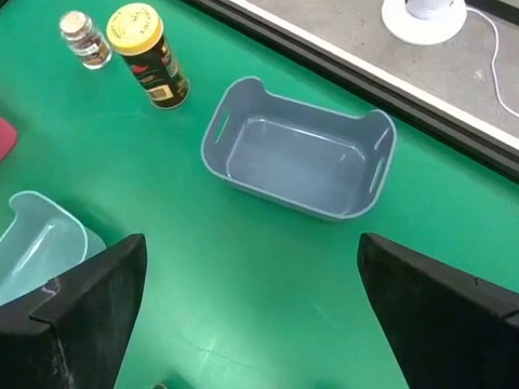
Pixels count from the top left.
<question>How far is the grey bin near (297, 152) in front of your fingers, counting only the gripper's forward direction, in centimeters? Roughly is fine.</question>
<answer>26</answer>
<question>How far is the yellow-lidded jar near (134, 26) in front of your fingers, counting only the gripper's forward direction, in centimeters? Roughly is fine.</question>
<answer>24</answer>
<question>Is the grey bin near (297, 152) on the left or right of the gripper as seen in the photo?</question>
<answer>right</answer>
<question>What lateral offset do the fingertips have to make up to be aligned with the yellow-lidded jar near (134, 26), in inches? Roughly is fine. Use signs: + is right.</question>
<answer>-4</answer>
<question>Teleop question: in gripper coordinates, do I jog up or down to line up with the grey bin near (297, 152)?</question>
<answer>down</answer>
